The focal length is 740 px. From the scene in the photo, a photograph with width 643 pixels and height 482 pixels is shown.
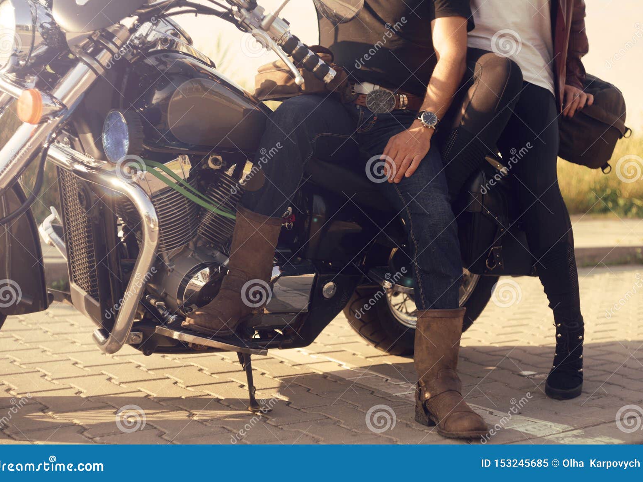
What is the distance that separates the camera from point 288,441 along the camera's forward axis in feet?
8.68

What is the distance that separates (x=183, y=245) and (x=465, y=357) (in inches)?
74.0

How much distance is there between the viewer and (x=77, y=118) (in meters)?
2.62

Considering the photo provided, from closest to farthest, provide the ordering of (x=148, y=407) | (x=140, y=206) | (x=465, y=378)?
(x=140, y=206)
(x=148, y=407)
(x=465, y=378)

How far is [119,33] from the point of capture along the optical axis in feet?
8.48

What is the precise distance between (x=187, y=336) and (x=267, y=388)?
0.79m

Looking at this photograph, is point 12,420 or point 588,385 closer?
point 12,420

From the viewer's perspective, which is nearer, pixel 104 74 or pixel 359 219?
pixel 104 74

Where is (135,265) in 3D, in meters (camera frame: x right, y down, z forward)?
(-0.65, 0.09, 2.61)

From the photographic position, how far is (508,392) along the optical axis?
336cm

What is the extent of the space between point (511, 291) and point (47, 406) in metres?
3.81

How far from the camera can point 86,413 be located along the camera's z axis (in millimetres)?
2854

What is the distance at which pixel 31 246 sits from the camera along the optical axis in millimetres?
2769

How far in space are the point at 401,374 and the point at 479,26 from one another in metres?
1.65

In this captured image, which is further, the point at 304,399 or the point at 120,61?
the point at 304,399

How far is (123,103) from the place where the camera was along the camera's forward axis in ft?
8.60

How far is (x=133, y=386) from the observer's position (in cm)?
323

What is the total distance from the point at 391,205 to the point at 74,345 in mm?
1918

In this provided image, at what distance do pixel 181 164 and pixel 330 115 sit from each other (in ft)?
1.97

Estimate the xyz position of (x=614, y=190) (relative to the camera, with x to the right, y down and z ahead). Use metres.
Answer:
(4.02, -0.69, 10.19)

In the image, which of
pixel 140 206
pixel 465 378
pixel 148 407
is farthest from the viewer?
pixel 465 378

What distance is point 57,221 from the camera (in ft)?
10.4

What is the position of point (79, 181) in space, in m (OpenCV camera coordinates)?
(-0.89, -0.22, 2.74)
